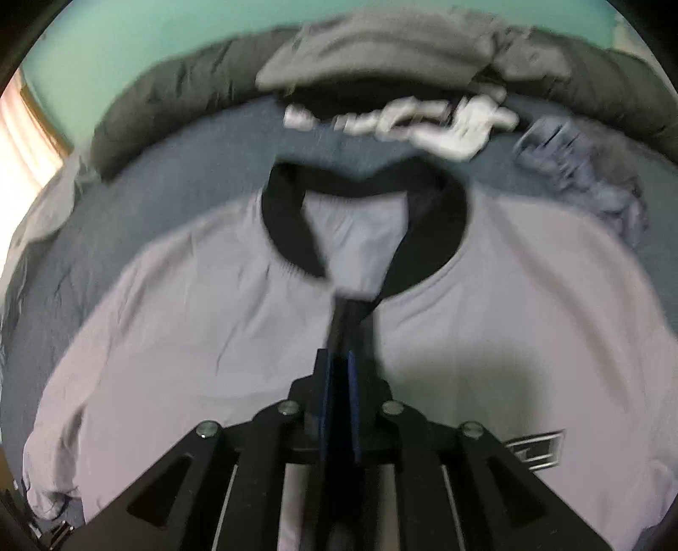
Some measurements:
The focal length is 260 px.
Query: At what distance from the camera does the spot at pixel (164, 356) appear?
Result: 13.8 centimeters
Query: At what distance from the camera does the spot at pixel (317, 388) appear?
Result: 9.1 centimeters
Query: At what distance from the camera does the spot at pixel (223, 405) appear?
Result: 12.0 centimeters
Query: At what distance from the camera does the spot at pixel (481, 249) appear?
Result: 15.0 centimeters
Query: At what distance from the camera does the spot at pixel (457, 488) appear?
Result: 5.6 centimeters
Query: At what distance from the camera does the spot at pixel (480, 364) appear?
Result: 12.1 centimeters
